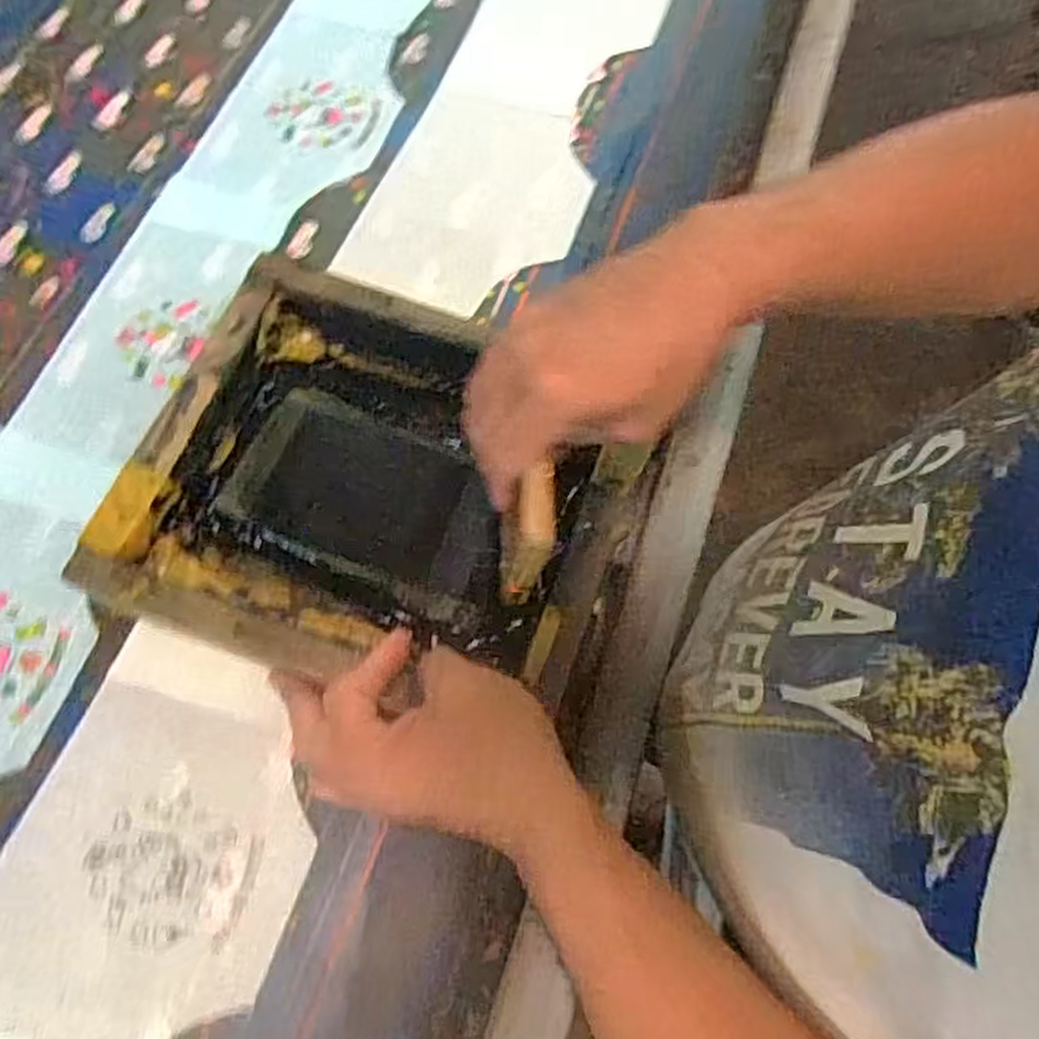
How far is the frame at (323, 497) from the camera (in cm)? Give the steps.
Edges: (151, 425), (602, 579)
Actual size ≈ 29.5 cm
Apparent size = √((602 − 151)² + (579 − 425)²) = 477 px
Focal length ≈ 830 px
Distance = focal length × actual size ÷ apparent size = 830 × 29.5 ÷ 477 = 51.3 cm
